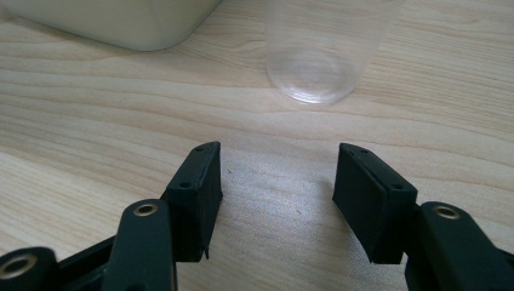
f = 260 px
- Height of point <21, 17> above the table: 0 mm.
